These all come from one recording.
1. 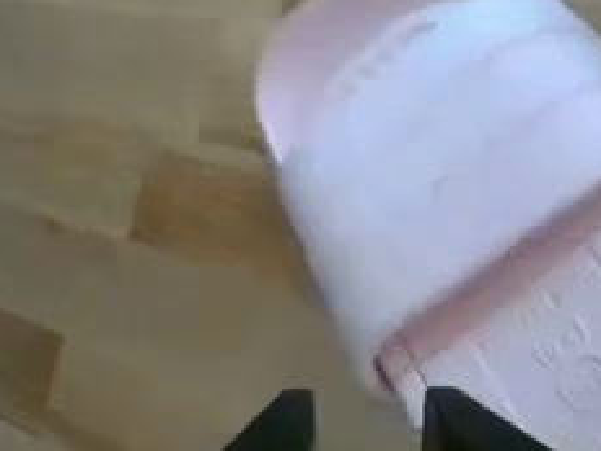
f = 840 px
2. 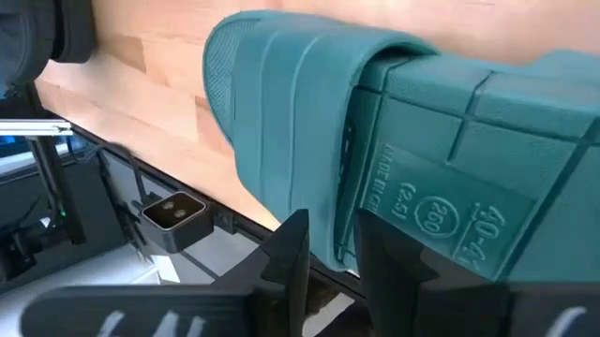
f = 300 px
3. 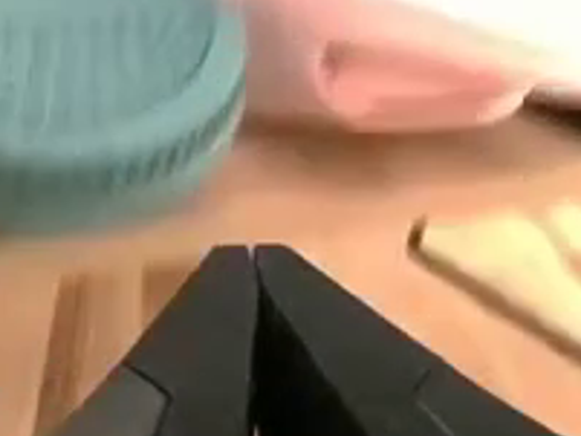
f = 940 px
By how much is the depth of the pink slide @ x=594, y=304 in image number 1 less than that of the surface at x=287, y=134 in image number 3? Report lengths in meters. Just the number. 0.127
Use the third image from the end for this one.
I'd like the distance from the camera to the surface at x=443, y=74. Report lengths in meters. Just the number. 0.207
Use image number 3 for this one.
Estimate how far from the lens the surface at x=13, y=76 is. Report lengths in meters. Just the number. 0.180
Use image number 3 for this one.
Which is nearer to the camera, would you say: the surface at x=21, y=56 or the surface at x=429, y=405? surface at x=429, y=405
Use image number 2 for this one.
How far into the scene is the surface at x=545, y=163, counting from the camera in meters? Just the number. 0.077
